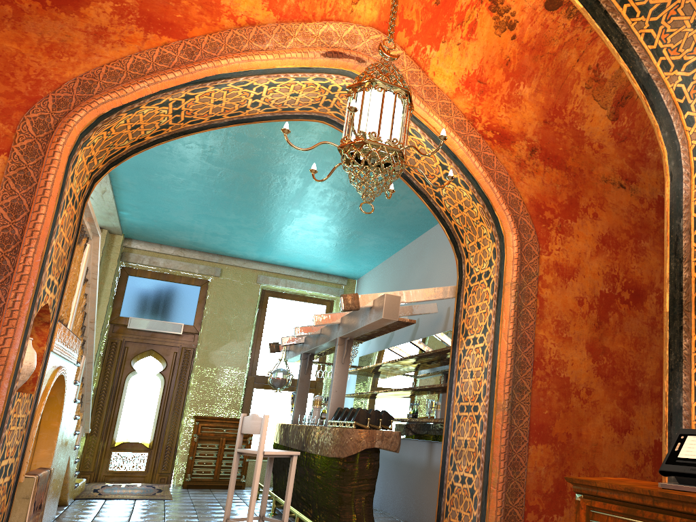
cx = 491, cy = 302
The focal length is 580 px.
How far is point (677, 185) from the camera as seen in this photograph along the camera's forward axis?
3775mm

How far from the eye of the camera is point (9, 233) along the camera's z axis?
3780 millimetres

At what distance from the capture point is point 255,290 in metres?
11.9

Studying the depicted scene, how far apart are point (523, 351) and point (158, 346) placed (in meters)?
8.68

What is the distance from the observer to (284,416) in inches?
467

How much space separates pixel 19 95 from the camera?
394cm

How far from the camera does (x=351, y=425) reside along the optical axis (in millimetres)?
6165

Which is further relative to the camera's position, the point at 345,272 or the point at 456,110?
the point at 345,272

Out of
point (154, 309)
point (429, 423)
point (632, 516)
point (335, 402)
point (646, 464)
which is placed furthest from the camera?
point (154, 309)

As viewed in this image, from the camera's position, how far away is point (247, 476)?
37.0 feet

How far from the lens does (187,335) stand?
37.3 feet

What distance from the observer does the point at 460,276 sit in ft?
21.5

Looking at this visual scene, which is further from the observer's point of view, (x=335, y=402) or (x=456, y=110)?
(x=335, y=402)

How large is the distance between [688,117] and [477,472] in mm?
3540

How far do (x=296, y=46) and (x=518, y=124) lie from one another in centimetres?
223

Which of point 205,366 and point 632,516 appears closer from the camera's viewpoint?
point 632,516

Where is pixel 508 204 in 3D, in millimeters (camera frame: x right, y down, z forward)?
(193, -966, 5732)

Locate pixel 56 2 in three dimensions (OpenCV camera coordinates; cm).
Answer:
(-311, -214, 413)

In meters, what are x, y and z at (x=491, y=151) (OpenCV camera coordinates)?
(0.01, -1.50, 5.73)

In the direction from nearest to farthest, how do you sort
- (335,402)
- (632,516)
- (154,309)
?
(632,516)
(335,402)
(154,309)

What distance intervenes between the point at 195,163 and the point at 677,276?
651cm

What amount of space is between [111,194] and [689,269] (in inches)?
340

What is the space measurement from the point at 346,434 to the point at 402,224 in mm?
4197
